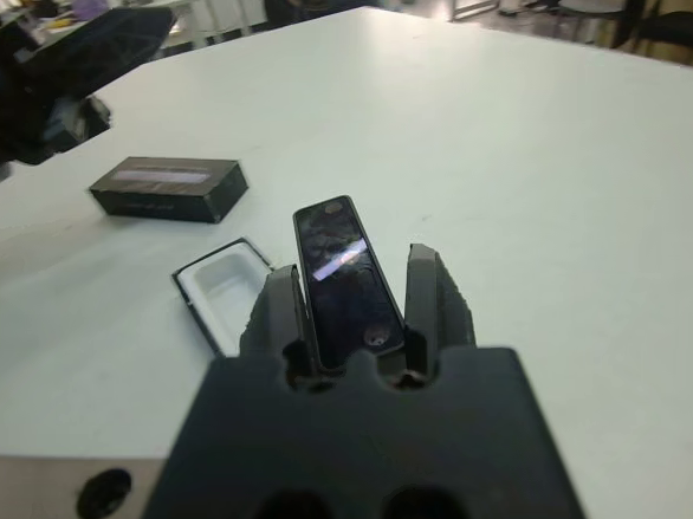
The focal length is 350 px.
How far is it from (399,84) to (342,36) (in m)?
0.316

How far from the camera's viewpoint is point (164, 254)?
0.256m

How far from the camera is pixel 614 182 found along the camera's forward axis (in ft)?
0.848

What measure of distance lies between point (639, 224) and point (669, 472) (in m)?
0.163

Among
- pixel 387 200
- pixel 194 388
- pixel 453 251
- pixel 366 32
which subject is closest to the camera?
pixel 194 388

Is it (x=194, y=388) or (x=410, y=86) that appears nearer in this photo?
(x=194, y=388)

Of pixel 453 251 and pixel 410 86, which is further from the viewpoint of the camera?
pixel 410 86

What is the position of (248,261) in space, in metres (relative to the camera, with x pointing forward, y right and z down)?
(0.213, -0.058, 0.002)

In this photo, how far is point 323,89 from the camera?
1.589 ft

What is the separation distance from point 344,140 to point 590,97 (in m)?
0.279

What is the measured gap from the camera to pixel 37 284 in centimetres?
24.9

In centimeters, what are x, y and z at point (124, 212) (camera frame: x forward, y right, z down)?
(29.5, -17.7, -3.7)

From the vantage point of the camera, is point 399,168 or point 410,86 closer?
point 399,168

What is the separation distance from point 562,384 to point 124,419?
0.667ft

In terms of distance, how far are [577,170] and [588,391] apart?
0.658ft

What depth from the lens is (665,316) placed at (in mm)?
169

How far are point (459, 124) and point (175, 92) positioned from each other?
0.416 meters

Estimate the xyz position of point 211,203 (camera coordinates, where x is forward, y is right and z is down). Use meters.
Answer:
(0.268, -0.099, -0.041)

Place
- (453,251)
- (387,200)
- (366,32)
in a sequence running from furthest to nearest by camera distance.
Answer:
1. (366,32)
2. (387,200)
3. (453,251)

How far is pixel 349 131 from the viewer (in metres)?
0.375

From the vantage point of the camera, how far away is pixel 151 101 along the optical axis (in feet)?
1.692

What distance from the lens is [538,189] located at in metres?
0.262

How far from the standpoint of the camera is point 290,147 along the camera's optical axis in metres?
0.363
